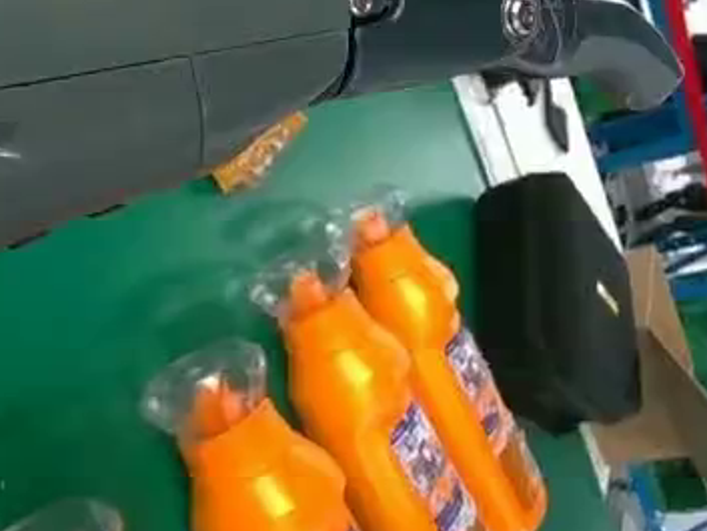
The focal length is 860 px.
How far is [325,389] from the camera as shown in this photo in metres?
0.514

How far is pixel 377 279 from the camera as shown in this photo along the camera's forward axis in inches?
23.40

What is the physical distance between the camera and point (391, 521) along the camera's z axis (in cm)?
52.5

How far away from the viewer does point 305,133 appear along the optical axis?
646 millimetres

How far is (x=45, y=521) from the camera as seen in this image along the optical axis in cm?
35.2

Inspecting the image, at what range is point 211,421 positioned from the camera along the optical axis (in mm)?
422
